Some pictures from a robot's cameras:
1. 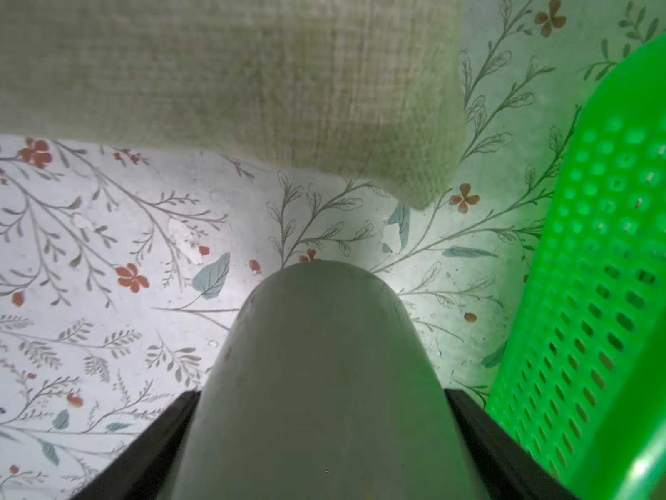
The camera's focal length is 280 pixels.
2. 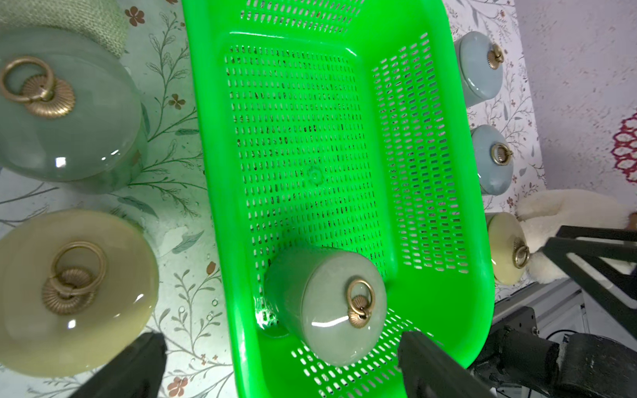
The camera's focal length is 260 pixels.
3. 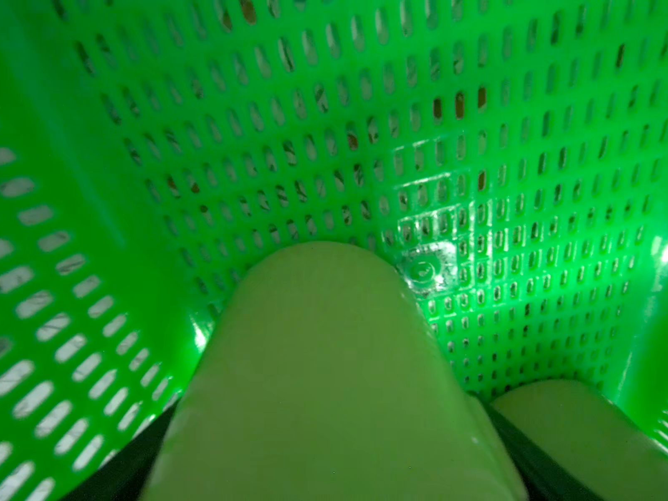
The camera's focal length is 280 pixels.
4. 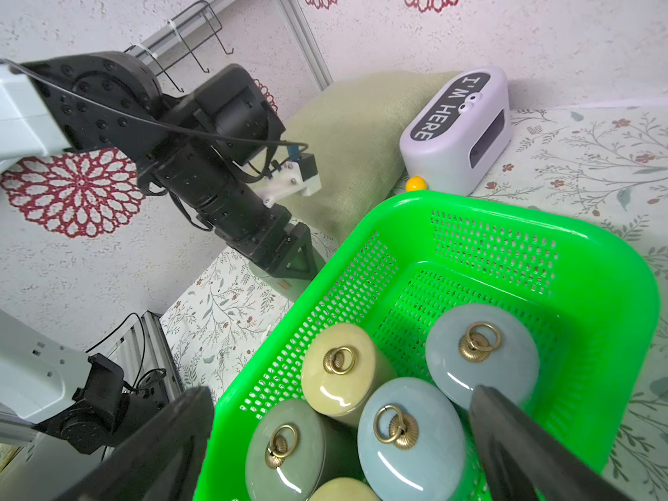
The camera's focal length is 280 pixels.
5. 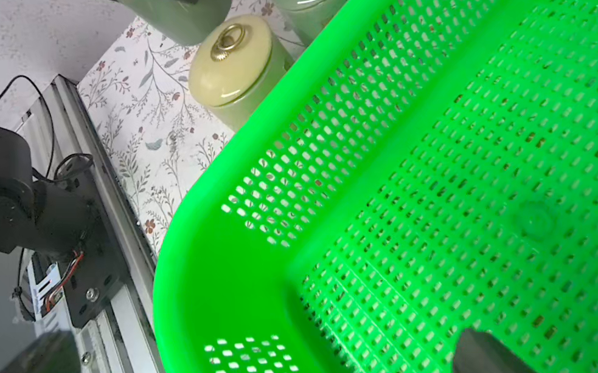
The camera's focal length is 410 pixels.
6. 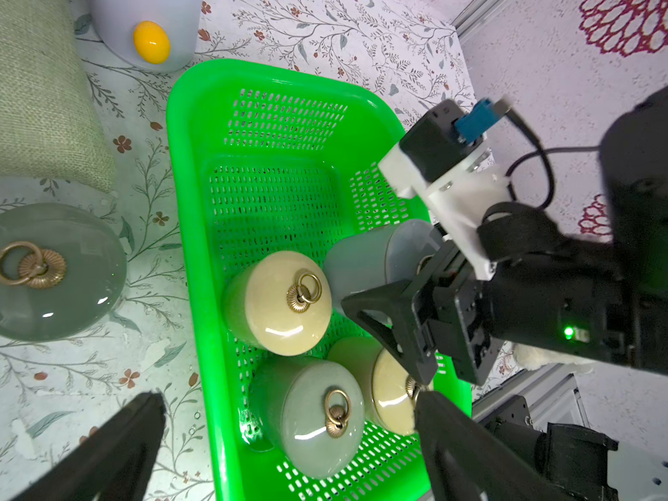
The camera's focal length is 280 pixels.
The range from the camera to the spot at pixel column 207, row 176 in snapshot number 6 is 29.0 cm.
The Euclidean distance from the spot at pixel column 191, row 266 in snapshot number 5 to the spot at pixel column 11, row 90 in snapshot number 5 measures 55.9 cm.
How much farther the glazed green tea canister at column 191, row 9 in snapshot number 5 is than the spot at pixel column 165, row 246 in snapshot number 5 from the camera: 4.9 cm.
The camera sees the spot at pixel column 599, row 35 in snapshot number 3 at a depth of 7.4 cm.
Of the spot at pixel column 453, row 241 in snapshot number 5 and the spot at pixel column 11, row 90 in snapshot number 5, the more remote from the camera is the spot at pixel column 11, row 90 in snapshot number 5.
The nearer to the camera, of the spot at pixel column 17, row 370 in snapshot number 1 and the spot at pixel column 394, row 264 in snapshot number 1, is the spot at pixel column 394, row 264 in snapshot number 1.
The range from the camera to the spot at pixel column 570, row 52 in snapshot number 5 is 27.7 cm.
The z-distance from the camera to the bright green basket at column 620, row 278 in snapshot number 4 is 20.2 cm.
